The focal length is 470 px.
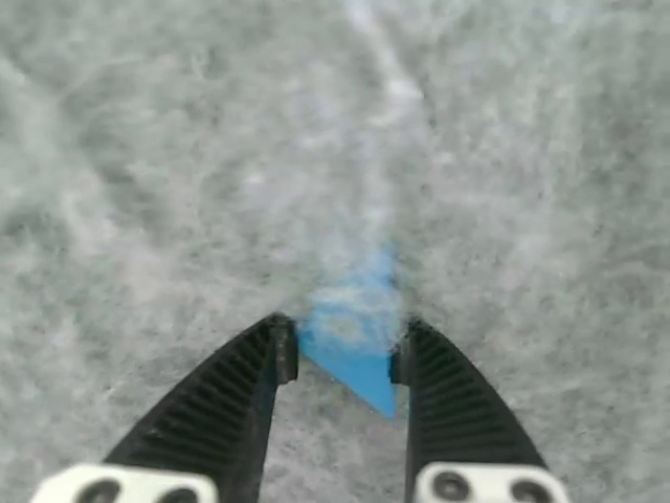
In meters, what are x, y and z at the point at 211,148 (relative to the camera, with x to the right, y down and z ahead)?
(-0.027, -0.021, 0.098)

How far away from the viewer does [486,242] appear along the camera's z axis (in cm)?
10.5

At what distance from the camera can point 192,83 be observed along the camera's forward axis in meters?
0.09

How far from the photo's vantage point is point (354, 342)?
0.387ft

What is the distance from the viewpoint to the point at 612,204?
0.10m

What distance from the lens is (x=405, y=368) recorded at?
0.11 m

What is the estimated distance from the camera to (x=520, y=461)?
8.0 centimetres

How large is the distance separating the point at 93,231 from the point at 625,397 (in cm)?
13.7

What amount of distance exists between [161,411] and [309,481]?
67mm

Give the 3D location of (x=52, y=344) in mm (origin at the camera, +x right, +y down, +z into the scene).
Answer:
(-74, 24, 121)

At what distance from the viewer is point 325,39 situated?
88 millimetres

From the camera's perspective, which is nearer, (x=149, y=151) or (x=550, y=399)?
(x=149, y=151)

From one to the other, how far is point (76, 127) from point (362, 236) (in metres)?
0.06

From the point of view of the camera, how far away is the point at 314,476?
139mm

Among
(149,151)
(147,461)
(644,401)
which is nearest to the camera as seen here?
(147,461)

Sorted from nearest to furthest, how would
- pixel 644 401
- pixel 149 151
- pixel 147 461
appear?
pixel 147 461 → pixel 149 151 → pixel 644 401

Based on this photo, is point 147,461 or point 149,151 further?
point 149,151

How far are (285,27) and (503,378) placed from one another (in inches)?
3.79

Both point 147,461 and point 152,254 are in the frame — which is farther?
point 152,254

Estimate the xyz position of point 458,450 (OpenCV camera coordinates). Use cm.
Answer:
(2.0, 3.5, 8.3)

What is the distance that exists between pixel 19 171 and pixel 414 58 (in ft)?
0.28

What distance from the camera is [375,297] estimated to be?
11.2 centimetres

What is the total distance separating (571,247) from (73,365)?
0.414ft
